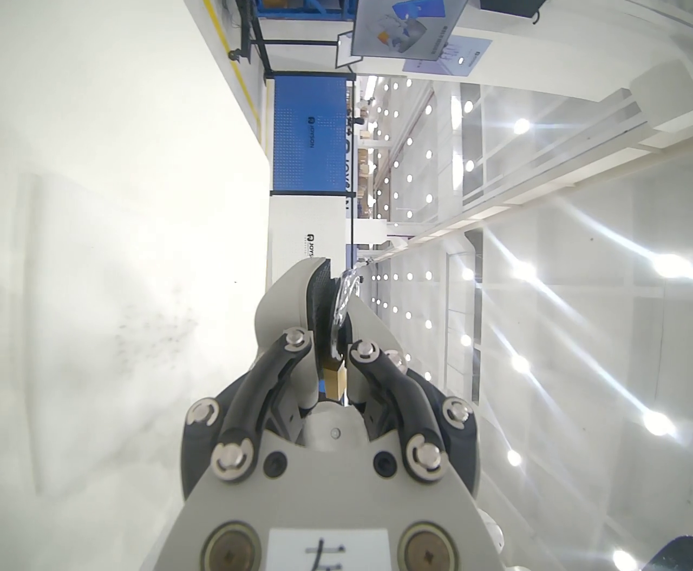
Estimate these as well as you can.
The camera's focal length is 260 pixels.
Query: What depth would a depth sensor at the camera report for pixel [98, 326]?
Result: 183 millimeters.
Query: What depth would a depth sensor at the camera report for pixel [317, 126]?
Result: 3095 millimeters.
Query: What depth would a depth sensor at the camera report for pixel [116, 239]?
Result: 197 millimeters.
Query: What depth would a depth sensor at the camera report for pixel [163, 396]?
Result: 270 millimeters.
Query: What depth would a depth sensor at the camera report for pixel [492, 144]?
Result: 4115 millimeters.
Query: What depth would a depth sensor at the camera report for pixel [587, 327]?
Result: 3294 millimeters.
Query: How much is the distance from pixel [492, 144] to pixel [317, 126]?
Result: 3009 millimeters.
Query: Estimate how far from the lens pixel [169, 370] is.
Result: 280 millimeters.
